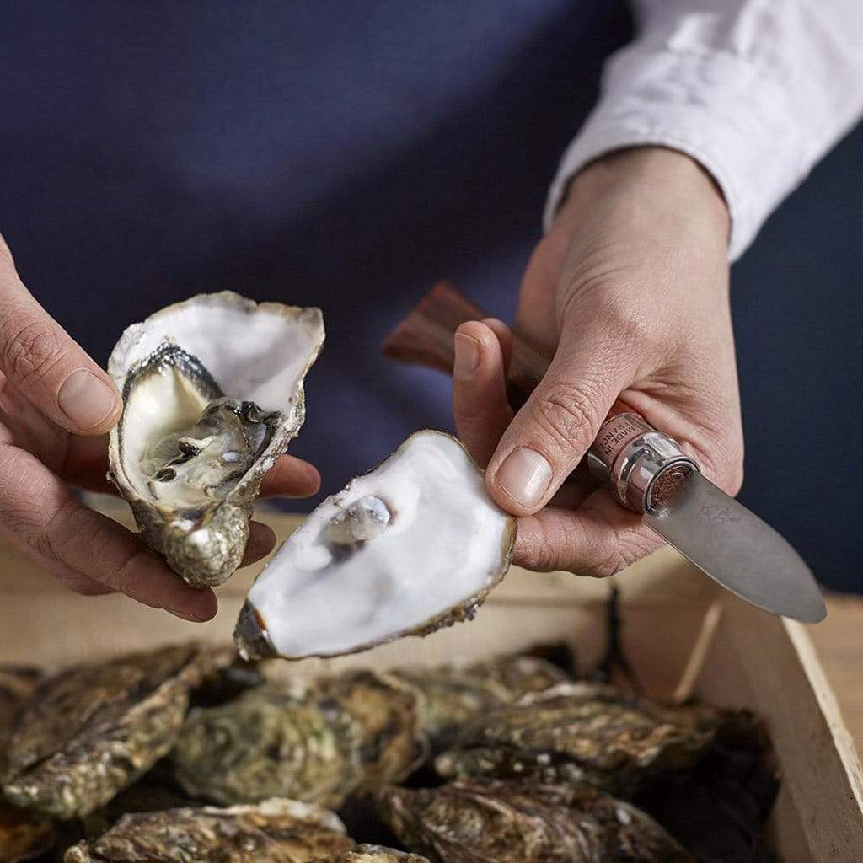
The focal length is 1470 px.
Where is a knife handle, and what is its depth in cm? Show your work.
Location: (616, 436)
Endpoints: (409, 313), (678, 483)
Span in pixels = sqrt((678 - 409)^2 + (483 - 313)^2) = 318 px
Actual span: about 10.4 cm
Distance = focal length * actual span / span in pixels = 1470 * 10.4 / 318 = 48.1 cm
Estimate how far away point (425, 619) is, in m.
0.418
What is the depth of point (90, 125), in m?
0.684
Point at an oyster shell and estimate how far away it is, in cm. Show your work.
Location: (206, 420)
Endpoints: (170, 565), (240, 296)
Span in pixels = sqrt((240 - 170)^2 + (565 - 296)^2) = 278 px
Actual span: about 9.2 cm
Distance = focal length * actual span / span in pixels = 1470 * 9.2 / 278 = 48.6 cm
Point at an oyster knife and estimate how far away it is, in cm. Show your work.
Location: (643, 475)
Endpoints: (419, 307), (826, 613)
Span in pixels = sqrt((826 - 419)^2 + (613 - 307)^2) = 509 px
Actual span: about 15.9 cm
Distance = focal length * actual span / span in pixels = 1470 * 15.9 / 509 = 45.9 cm
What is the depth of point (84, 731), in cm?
54.7
